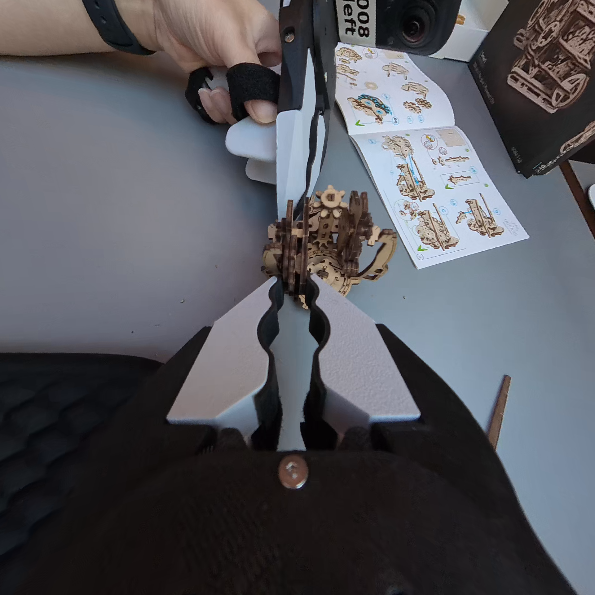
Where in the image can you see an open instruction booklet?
(428, 167)

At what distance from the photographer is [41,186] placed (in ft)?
0.575

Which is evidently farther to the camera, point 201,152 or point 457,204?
point 457,204

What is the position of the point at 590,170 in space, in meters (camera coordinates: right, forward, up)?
(0.368, 0.313, 0.159)

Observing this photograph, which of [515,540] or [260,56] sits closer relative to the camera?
[515,540]

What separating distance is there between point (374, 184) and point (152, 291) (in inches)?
8.27

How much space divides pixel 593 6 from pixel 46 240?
477mm

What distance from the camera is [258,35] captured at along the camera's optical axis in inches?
6.81

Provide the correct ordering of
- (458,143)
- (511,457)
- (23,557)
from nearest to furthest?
(23,557) < (511,457) < (458,143)

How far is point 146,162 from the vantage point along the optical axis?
198 millimetres

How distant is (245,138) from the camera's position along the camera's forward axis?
170 mm

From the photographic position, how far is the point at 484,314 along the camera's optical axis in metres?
0.210

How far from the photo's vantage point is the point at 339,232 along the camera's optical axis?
0.146m

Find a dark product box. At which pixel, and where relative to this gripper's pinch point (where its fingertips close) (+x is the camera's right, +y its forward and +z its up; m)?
(544, 74), offset (0.252, 0.100, 0.214)

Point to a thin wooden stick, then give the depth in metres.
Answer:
(498,410), 0.181 metres

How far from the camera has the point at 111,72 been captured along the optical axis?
0.727ft

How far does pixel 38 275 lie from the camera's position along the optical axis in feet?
0.512

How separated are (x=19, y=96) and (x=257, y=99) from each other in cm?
19.9

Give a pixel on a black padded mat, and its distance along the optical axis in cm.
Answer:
[58, 402], 12.2 cm

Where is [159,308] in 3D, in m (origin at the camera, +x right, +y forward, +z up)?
(-0.090, 0.163, -0.007)

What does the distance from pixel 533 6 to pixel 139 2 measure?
380 millimetres
